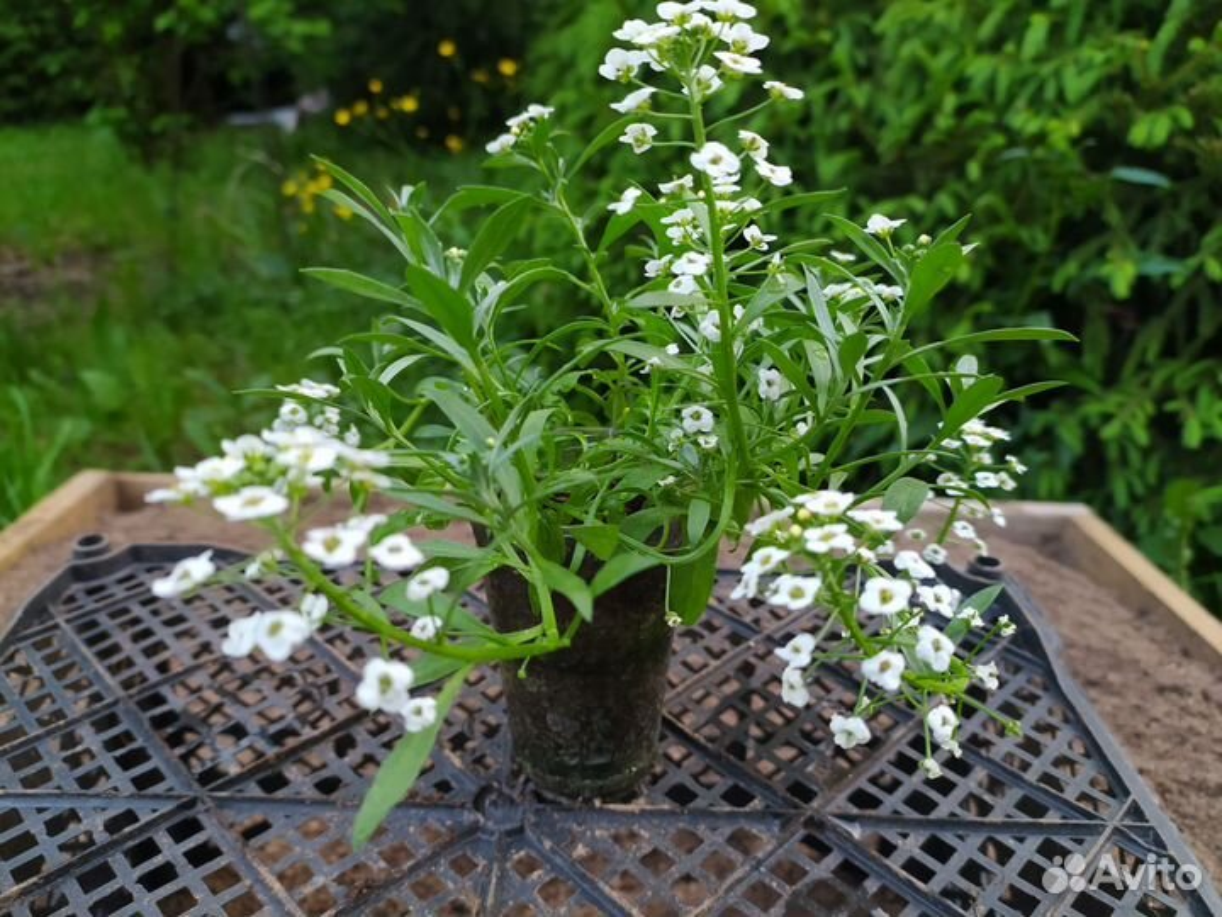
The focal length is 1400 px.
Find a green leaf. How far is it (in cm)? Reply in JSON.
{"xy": [403, 766], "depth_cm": 33.3}
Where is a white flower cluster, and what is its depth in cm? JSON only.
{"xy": [336, 545], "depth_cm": 30.0}
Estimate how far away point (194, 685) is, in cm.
53.1
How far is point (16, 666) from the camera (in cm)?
53.8
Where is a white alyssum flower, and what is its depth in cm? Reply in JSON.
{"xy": [252, 503], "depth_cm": 29.7}
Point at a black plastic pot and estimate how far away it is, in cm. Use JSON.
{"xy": [588, 688], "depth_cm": 44.3}
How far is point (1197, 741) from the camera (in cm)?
55.4
